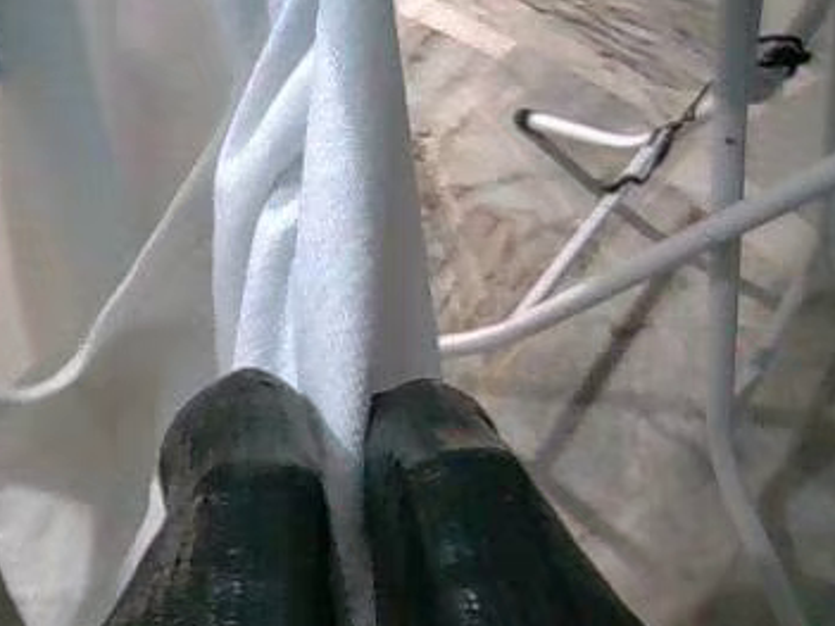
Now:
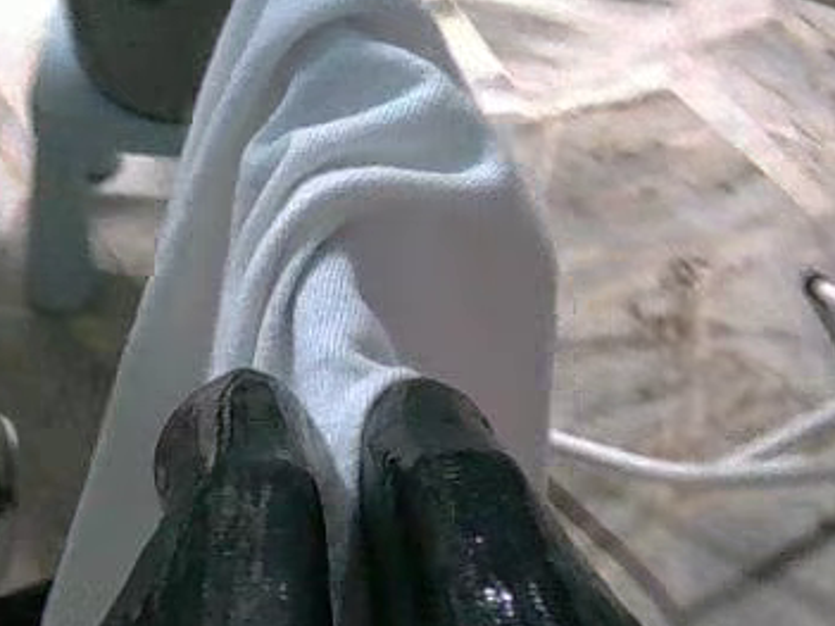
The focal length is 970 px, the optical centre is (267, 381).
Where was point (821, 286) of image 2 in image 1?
[532, 119]
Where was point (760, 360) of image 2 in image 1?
[507, 206]
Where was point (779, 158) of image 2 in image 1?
[449, 15]
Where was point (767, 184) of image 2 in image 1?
[449, 42]
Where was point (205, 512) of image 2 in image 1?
on the gripper
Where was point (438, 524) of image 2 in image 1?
on the gripper
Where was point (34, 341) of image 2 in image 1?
out of view
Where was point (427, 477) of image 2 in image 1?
on the gripper
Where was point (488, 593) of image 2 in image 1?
on the gripper
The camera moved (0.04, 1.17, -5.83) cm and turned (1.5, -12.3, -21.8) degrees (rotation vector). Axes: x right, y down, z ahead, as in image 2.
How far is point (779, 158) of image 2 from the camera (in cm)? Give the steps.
Match in image 1: (449, 15)
Lens distortion: small
With the camera's turn undone = (449, 15) rotated by (-1.5, 12.3, 21.8) degrees = (801, 156)
Disparity in x = 801 - 779 = 22 px
Pixels from centre = 801 - 267 = 534 px
Depth = (focal length * move right - pixels from centre * move ahead) / disparity = (970 * 0.04 - 534 * (-5.83)) / 22 = (38.8 - (-3113.22)) / 22 = 3152.02 / 22 = 143.3 cm
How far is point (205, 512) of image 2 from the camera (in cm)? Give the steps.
Match in image 1: it moves with the camera, so can't triangulate
Estimated depth ≈ 6.9 cm
